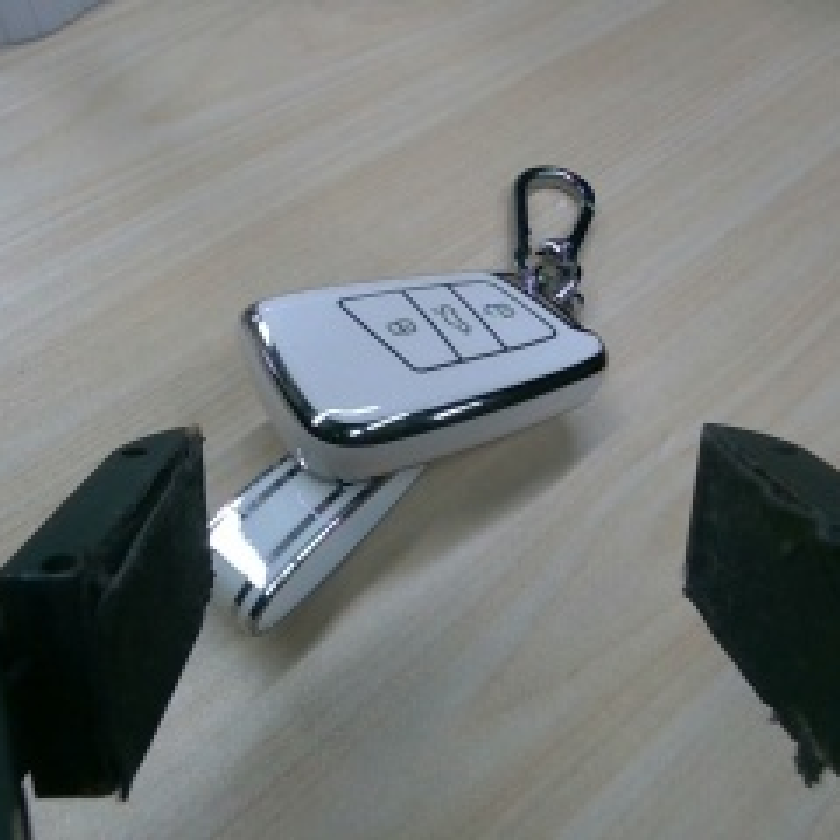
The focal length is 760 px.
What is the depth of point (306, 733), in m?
0.133
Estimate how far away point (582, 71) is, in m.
0.245
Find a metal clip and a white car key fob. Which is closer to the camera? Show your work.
Metal clip: at (547, 271), depth ≈ 18.5 cm
White car key fob: at (414, 365), depth ≈ 13.6 cm
Comparison: 13.6 < 18.5
Closer: white car key fob
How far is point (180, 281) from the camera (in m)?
0.188
